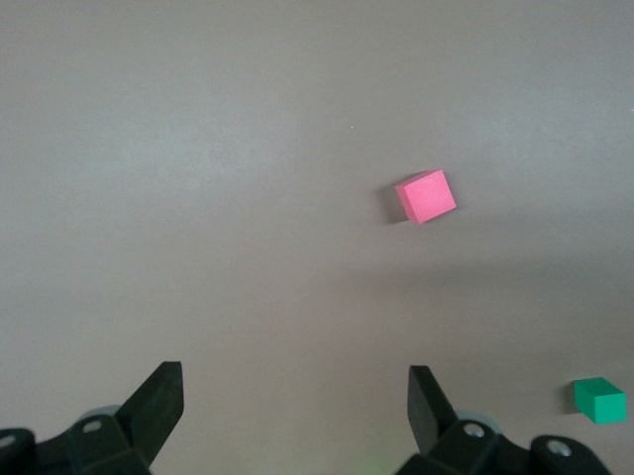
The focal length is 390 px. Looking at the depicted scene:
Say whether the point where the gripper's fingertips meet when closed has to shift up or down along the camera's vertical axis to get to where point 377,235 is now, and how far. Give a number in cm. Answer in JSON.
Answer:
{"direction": "up", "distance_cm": 7.3}

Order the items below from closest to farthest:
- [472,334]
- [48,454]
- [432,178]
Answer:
1. [48,454]
2. [432,178]
3. [472,334]

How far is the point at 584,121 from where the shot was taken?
58.8cm

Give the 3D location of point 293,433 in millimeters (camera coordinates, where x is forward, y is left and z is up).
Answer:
(668, 46, -337)

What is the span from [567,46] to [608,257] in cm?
34.0

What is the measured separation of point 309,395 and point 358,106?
1.580ft

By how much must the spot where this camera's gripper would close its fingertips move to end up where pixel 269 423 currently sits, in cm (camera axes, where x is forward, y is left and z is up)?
(50.1, 7.7, -25.4)

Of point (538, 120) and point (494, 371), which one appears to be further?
point (494, 371)

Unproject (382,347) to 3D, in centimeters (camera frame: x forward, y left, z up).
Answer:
(64.4, -10.5, -17.8)

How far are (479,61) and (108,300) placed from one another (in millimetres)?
697

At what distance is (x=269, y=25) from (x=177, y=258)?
385 mm

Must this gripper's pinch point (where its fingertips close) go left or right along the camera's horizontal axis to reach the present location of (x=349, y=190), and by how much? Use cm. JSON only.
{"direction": "right", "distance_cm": 5.6}

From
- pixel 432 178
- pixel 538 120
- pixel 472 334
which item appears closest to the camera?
pixel 432 178

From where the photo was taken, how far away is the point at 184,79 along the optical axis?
0.575 metres

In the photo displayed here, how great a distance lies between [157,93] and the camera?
57.8cm

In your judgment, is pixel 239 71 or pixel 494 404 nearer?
pixel 239 71

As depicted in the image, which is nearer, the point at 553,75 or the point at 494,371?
the point at 553,75

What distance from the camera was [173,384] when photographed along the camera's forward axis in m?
0.143

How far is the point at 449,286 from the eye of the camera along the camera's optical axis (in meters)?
0.628

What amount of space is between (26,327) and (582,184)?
0.937 metres

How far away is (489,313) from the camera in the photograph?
63.6 cm

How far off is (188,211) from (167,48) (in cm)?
24.3

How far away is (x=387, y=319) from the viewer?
0.636 metres

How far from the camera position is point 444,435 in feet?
0.348

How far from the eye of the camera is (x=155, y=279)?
24.55 inches

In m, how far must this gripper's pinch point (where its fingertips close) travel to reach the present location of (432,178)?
0.443

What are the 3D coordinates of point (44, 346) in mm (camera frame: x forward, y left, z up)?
(641, 465, -177)
